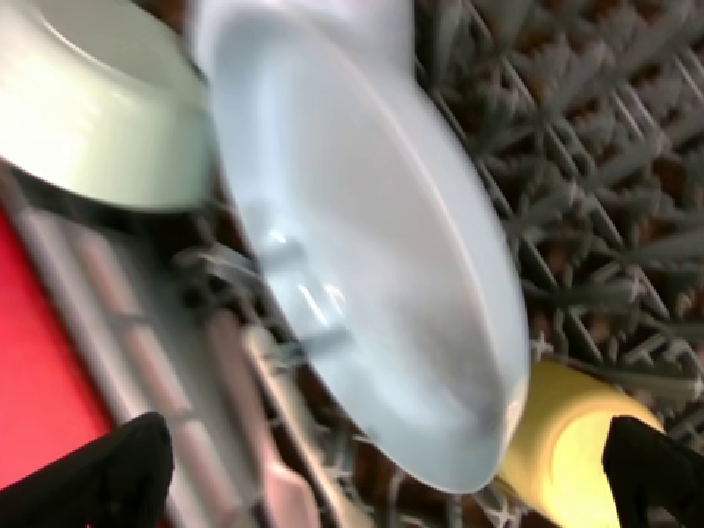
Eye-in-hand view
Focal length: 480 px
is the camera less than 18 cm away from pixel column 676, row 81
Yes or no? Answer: no
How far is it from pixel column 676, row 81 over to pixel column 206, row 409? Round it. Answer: roughly 36 cm
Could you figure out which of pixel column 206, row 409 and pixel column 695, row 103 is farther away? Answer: The farther one is pixel column 695, row 103.
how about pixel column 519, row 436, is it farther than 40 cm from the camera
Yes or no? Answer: no
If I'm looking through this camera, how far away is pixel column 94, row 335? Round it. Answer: It's 20 cm away.
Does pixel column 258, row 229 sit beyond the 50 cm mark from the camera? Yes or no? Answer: no
